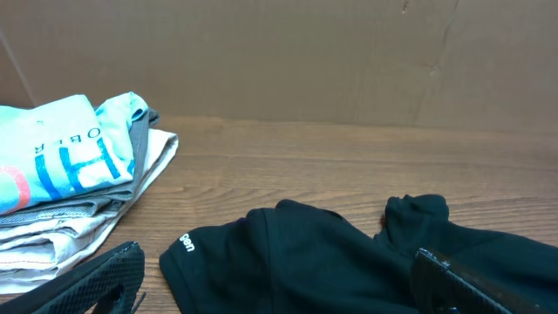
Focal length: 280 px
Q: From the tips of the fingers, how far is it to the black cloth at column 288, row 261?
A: 12.6 cm
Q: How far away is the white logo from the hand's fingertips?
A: 21.0 cm
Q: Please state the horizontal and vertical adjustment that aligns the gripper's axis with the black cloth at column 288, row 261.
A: right by 0.7 cm and down by 9.1 cm
